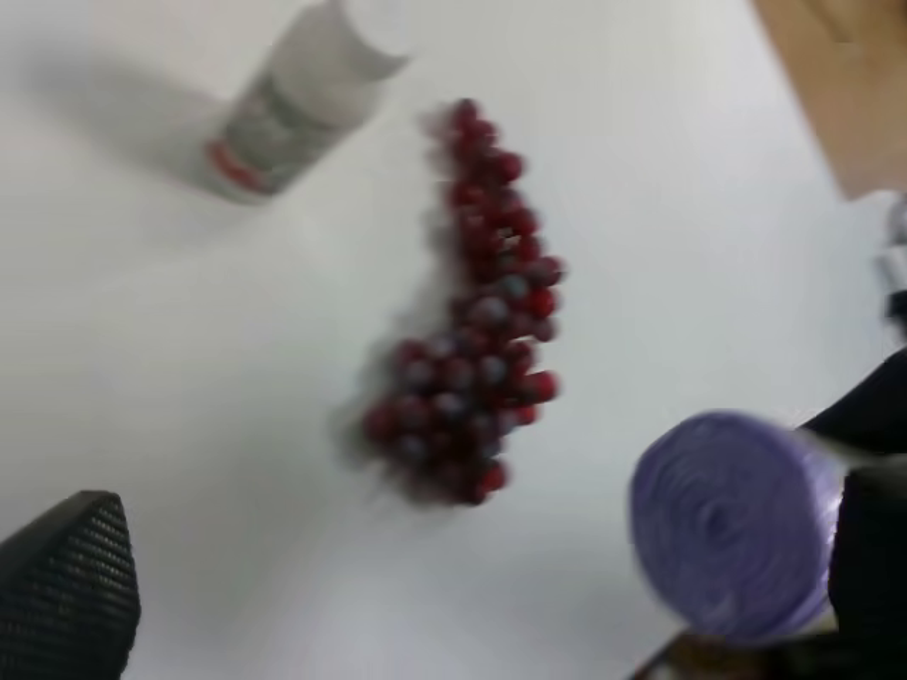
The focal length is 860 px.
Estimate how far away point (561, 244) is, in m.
0.608
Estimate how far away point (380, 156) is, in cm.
53.2
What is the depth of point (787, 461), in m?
0.228
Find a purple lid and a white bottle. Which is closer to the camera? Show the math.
Purple lid: at (734, 496), depth ≈ 23.6 cm
White bottle: at (316, 91), depth ≈ 37.7 cm
Depths: 23.6 < 37.7
Closer to the camera: purple lid
